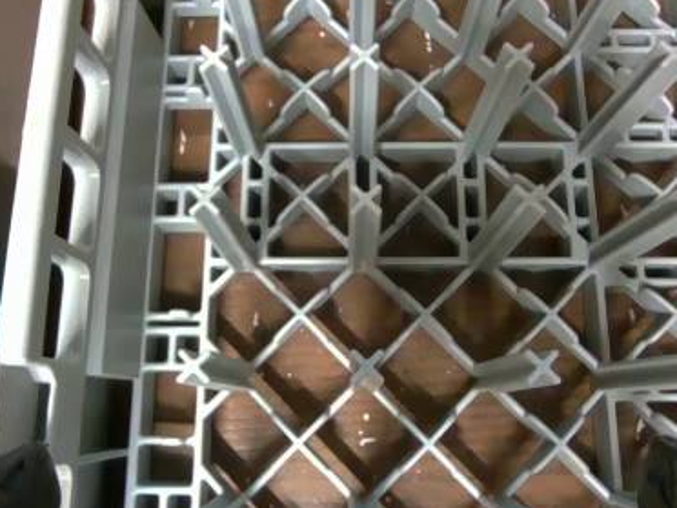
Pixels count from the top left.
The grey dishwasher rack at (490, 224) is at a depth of 22 cm.
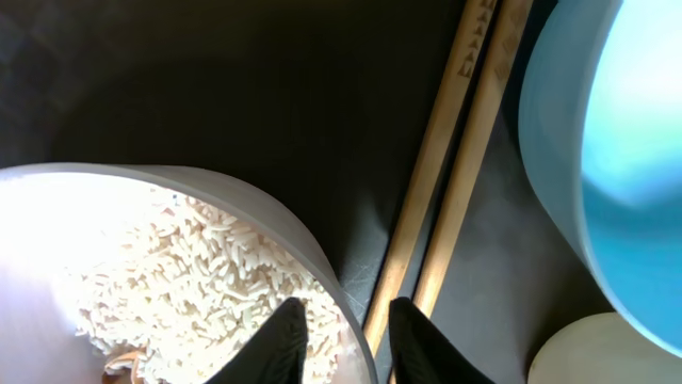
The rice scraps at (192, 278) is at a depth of 11 cm.
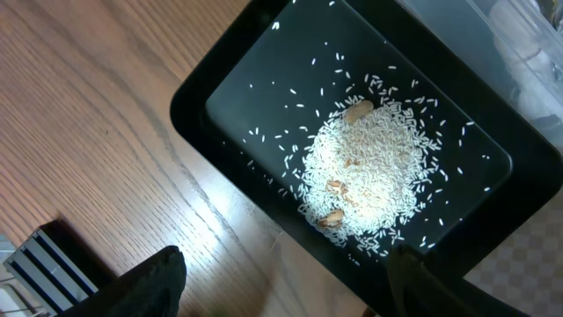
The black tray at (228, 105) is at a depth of 27 cm.
